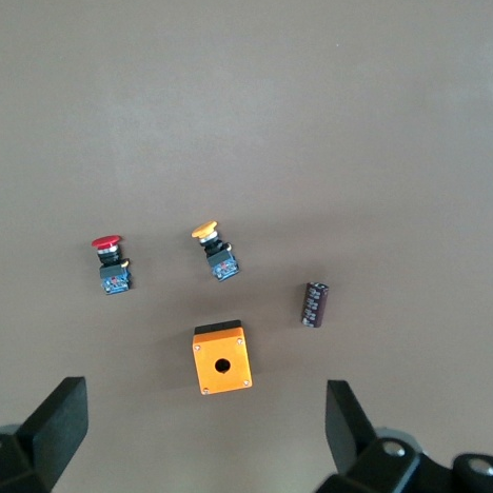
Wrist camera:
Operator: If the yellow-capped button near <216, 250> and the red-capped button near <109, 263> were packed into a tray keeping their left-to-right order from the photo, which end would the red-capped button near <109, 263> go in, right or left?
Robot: left
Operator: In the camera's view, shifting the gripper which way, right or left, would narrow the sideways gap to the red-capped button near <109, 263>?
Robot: left
